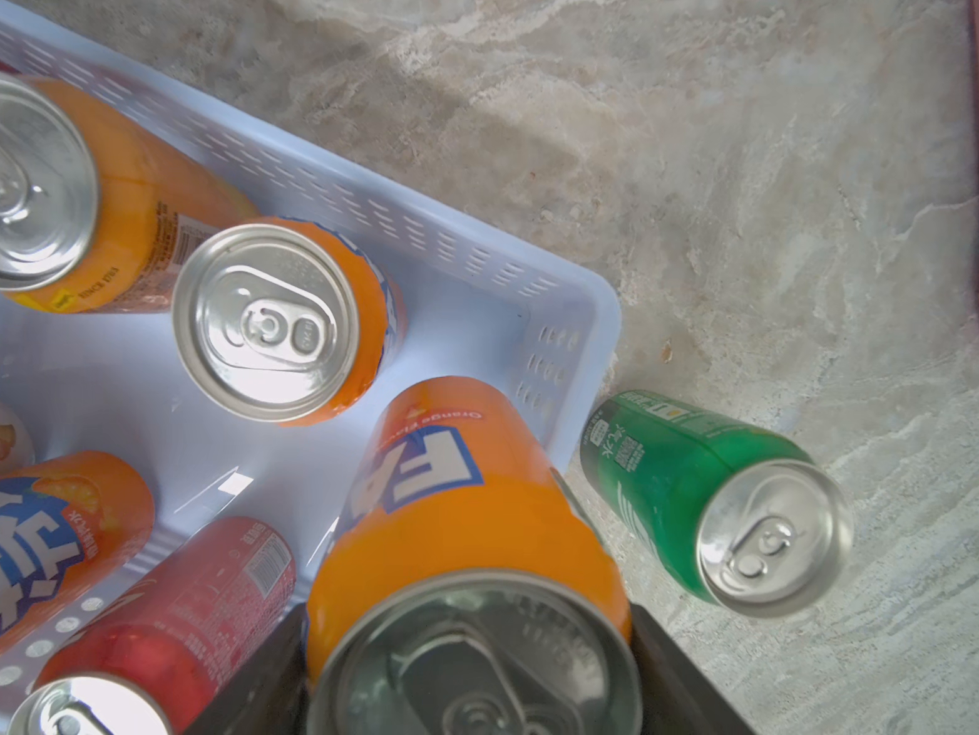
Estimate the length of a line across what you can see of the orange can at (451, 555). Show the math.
Actual size ≈ 5.3 cm
Endpoints: (328, 555), (609, 555)
Size in the image = 609 − 328 = 281 px
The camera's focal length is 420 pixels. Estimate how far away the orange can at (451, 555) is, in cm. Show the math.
Distance from the camera = focal length × actual size / size in the image = 420 × 5.3 / 281 = 7.9 cm
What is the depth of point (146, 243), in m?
0.135
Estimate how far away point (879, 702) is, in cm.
29.0
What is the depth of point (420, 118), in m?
0.228
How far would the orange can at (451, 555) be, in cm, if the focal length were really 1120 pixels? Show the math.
Distance from the camera = focal length × actual size / size in the image = 1120 × 5.3 / 281 = 21.1 cm
